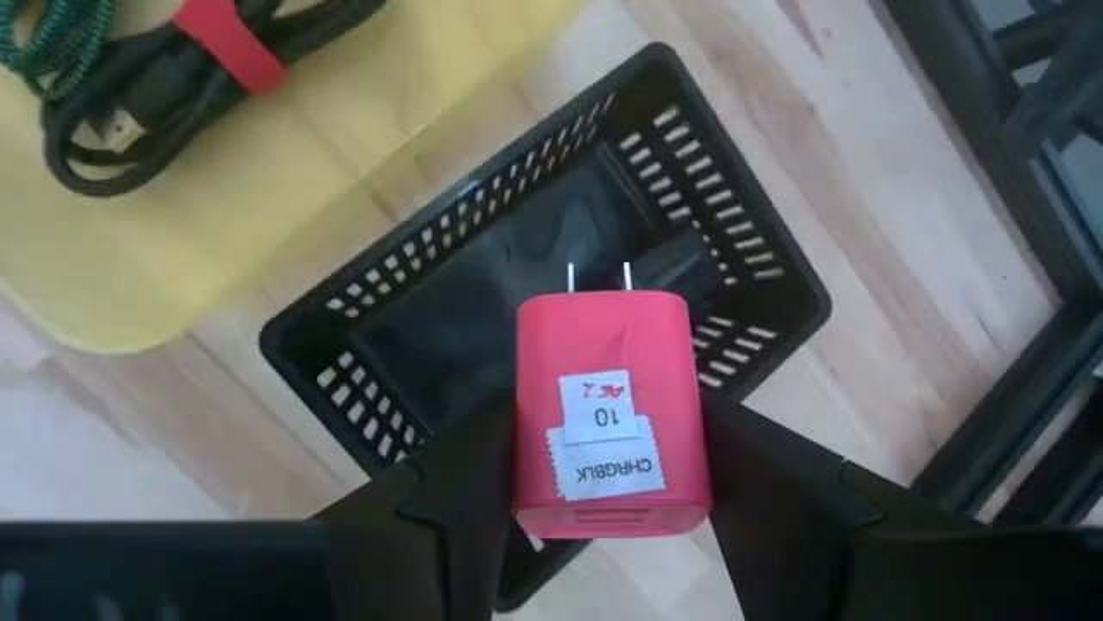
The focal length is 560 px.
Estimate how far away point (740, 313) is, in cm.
20.9
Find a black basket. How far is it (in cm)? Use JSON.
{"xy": [626, 175], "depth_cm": 22.2}
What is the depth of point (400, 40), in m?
0.21
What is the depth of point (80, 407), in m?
0.19
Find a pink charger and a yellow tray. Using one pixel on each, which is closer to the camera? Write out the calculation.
Pink charger: pixel (610, 430), depth ≈ 9.0 cm
Yellow tray: pixel (121, 266), depth ≈ 18.8 cm
Compare the depths: 9.0 < 18.8
Closer: pink charger
